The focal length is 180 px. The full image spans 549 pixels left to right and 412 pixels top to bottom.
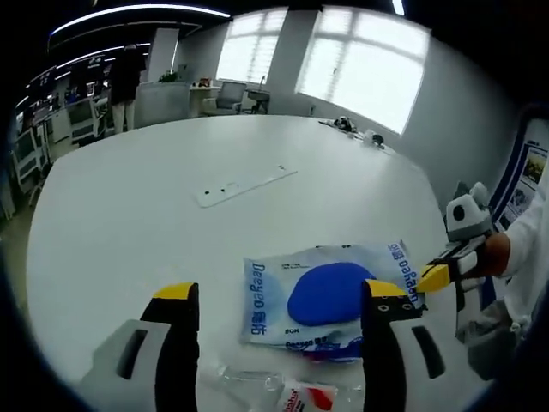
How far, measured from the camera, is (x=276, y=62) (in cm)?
239.3

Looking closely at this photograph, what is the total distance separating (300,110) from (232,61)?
2194 mm

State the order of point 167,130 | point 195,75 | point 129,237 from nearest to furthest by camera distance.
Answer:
point 129,237 < point 167,130 < point 195,75

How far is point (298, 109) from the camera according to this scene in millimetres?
2545

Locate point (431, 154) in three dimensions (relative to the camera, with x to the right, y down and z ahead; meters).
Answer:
(1.871, -0.621, 1.589)

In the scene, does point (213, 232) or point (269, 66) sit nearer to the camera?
point (213, 232)

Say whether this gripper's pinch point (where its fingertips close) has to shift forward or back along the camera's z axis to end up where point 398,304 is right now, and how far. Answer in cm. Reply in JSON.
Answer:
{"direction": "back", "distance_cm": 5.4}

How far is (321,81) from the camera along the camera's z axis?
2.17 m

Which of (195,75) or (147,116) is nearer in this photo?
(147,116)

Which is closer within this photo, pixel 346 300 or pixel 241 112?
pixel 346 300

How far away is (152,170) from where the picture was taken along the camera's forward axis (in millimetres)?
345

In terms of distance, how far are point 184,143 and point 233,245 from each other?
0.41 metres

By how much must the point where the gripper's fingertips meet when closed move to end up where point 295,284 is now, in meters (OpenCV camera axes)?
(0.021, 0.042, 0.070)

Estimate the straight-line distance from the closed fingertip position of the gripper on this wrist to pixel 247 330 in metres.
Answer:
0.09

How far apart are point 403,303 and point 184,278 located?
0.742 feet

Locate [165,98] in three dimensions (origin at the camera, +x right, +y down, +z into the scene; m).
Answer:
(-0.848, -0.790, 0.979)

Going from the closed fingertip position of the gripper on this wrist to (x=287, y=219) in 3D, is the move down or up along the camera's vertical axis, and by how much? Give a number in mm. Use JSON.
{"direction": "up", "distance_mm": 23}

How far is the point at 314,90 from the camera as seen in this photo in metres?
2.29

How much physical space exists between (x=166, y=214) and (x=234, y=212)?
121 millimetres

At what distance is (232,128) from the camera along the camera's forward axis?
2.282ft

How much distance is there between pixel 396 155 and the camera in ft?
4.38

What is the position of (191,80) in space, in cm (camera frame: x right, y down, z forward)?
(-256.5, -361.3, 389.5)

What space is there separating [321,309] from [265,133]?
2.312 ft

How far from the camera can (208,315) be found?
0.17 metres

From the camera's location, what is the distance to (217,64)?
3190 millimetres

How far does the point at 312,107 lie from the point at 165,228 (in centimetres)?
268.8

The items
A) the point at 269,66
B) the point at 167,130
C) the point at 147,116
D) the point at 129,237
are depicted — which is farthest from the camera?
the point at 269,66
